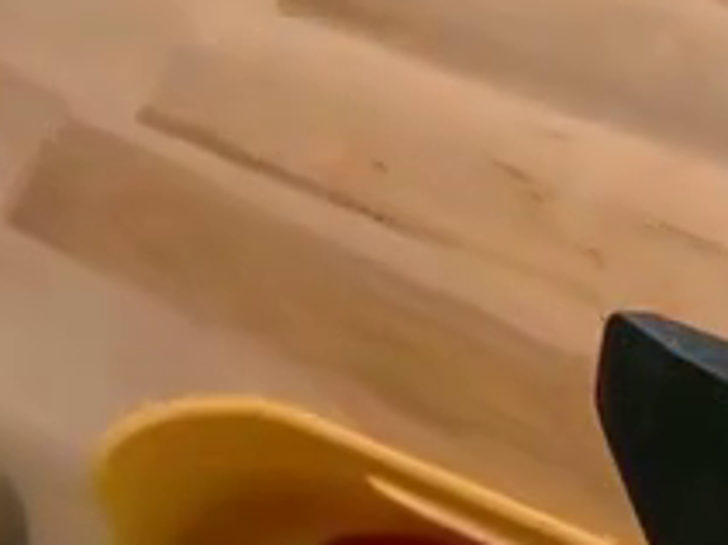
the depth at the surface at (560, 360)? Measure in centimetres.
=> 29 centimetres or so.
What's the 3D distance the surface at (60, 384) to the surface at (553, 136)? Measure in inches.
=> Close to 6 inches.
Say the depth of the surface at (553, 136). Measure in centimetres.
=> I'd estimate 30 centimetres.
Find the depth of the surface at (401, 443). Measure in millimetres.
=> Roughly 286 millimetres.
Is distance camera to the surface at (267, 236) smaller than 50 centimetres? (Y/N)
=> Y.
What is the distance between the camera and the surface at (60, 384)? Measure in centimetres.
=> Looks like 30 centimetres.
